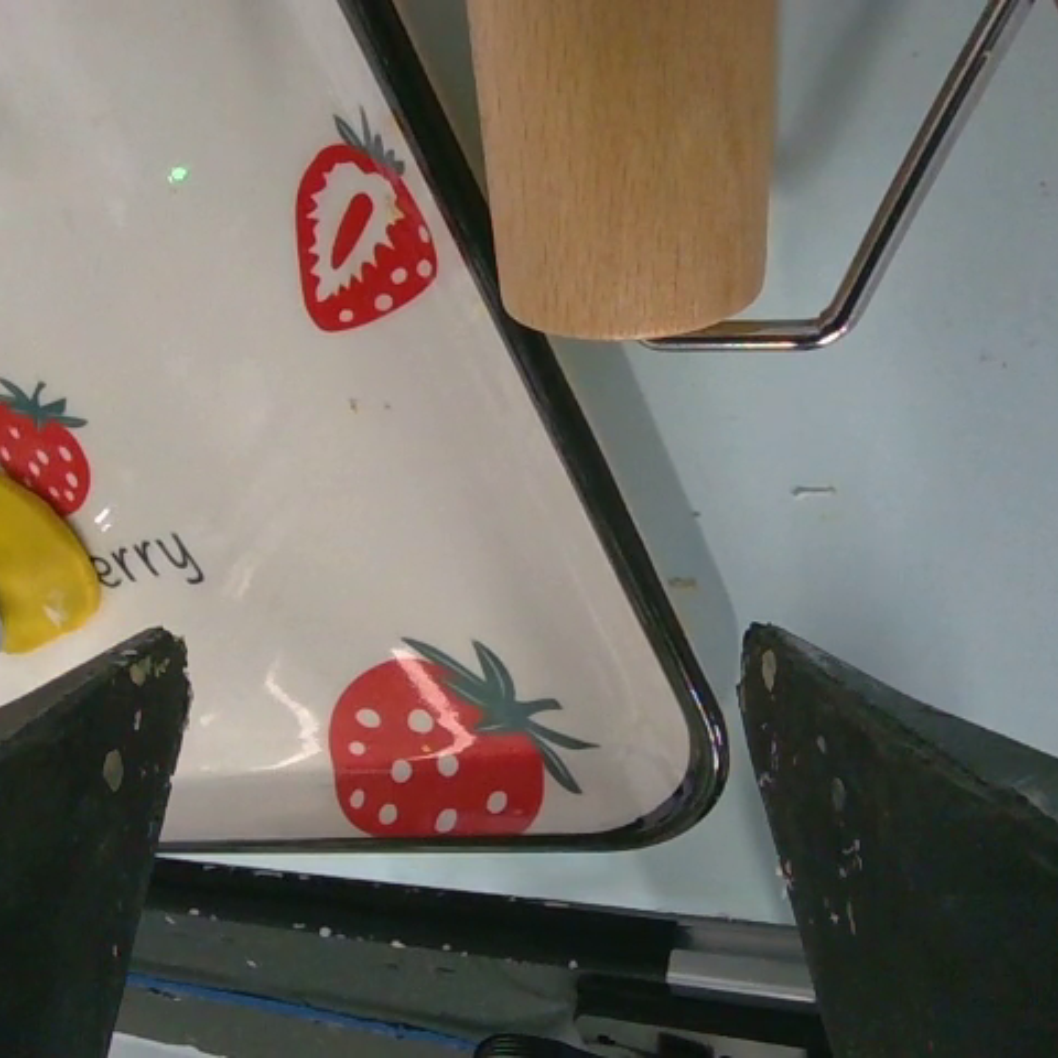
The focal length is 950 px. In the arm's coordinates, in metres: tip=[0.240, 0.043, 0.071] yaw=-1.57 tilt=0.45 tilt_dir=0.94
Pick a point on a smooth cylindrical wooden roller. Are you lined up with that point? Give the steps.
Smooth cylindrical wooden roller: pixel (622, 157)
Where the gripper would land: (559, 472)
Offset right in the picture ≈ 0.014 m
Offset up in the picture ≈ 0.070 m
Picture right, in the arm's axes = (cos(yaw), sin(yaw)) = (cos(-1.57), sin(-1.57)) = (0.001, -1.000)
Picture up, in the arm's axes = (-sin(yaw), cos(yaw)) = (1.000, 0.001)
Move = offset right × picture right + offset up × picture up = 0.014 × (0.001, -1.000) + 0.070 × (1.000, 0.001) = (0.070, -0.014) m
New position = tip + move = (0.240, 0.043) + (0.070, -0.014) = (0.310, 0.029) m
Length of the move = √(0.070² + (-0.014)²) = 0.071 m
Lined up (within 0.02 m)? 0.071 ≥ 0.02, so no
